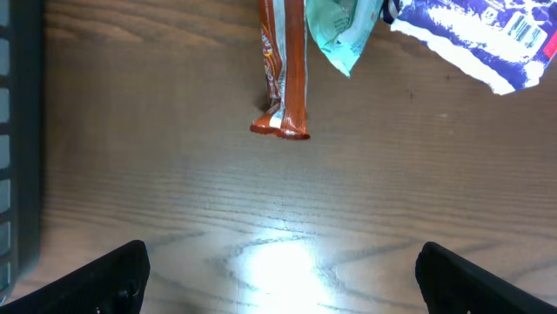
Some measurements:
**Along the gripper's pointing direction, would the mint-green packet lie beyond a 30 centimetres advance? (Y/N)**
N

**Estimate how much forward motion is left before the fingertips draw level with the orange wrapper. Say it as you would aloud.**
sixteen centimetres

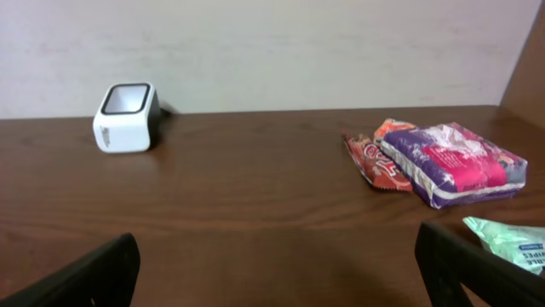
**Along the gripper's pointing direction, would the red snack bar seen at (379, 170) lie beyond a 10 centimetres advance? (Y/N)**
Y

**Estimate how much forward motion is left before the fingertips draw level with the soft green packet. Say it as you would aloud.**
twelve centimetres

